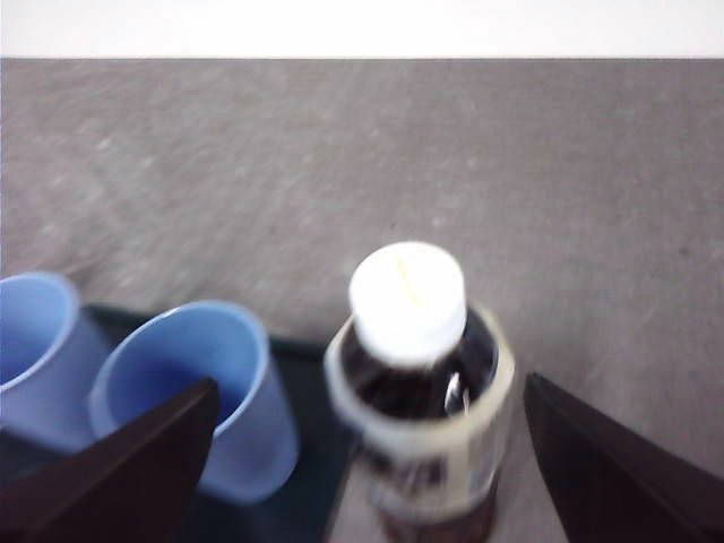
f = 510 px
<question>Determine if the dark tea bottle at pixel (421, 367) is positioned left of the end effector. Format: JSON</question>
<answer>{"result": false}</answer>
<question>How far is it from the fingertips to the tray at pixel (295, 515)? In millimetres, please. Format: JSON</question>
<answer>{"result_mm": 208}</answer>
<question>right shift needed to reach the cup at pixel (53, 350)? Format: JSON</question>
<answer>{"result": false}</answer>
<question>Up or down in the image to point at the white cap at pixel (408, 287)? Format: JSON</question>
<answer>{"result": "up"}</answer>
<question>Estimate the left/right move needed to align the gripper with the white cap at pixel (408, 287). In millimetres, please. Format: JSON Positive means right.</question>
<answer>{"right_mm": 9}</answer>
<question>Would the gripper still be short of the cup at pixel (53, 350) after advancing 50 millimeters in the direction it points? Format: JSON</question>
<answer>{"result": true}</answer>
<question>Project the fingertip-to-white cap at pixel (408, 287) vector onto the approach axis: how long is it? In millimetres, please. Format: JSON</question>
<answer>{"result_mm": 19}</answer>
